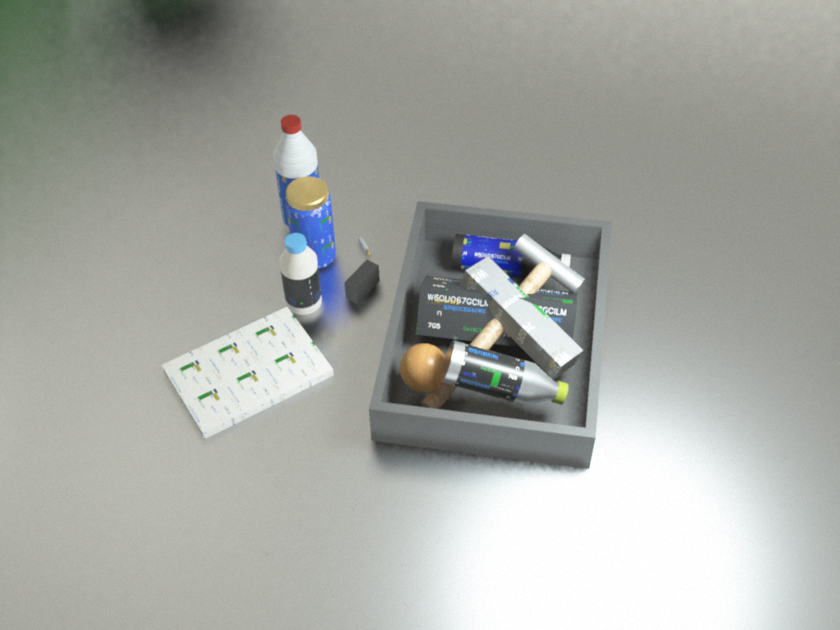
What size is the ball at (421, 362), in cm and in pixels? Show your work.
Real size ~ 6.4 cm
Edge pixels: (419, 390), (424, 344)
Size in the image = sqrt((424 - 419)**2 + (390 - 344)**2) = 46 px
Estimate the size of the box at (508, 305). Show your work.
Real size ~ 20.1 cm
Edge pixels: (470, 267), (570, 367)
Size in the image = sqrt((570 - 470)**2 + (367 - 267)**2) = 141 px
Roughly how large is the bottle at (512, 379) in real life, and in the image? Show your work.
Real size ~ 17.1 cm
Edge pixels: (444, 360), (566, 395)
Size in the image = sqrt((566 - 444)**2 + (395 - 360)**2) = 127 px
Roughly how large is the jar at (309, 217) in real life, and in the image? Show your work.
Real size ~ 11.4 cm
Edge pixels: (305, 176), (313, 250)
Size in the image = sqrt((313 - 305)**2 + (250 - 176)**2) = 74 px
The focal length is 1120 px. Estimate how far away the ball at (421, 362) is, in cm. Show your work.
Distance from the camera = focal length * real size / size in the image = 1120 * 6.4 / 46 = 155.8 cm
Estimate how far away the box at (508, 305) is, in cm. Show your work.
Distance from the camera = focal length * real size / size in the image = 1120 * 20.1 / 141 = 159.7 cm
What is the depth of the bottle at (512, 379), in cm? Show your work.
Distance from the camera = focal length * real size / size in the image = 1120 * 17.1 / 127 = 150.8 cm
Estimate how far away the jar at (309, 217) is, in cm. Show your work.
Distance from the camera = focal length * real size / size in the image = 1120 * 11.4 / 74 = 172.5 cm
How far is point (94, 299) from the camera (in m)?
1.717
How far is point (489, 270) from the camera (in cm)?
159.5
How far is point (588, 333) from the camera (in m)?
1.659
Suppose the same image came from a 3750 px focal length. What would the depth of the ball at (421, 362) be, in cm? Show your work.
Distance from the camera = focal length * real size / size in the image = 3750 * 6.4 / 46 = 521.7 cm
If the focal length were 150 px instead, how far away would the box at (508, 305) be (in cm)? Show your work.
Distance from the camera = focal length * real size / size in the image = 150 * 20.1 / 141 = 21.4 cm
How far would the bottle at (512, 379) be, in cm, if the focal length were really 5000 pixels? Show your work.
Distance from the camera = focal length * real size / size in the image = 5000 * 17.1 / 127 = 673.2 cm
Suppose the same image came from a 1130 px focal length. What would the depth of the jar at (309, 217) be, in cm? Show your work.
Distance from the camera = focal length * real size / size in the image = 1130 * 11.4 / 74 = 174.1 cm
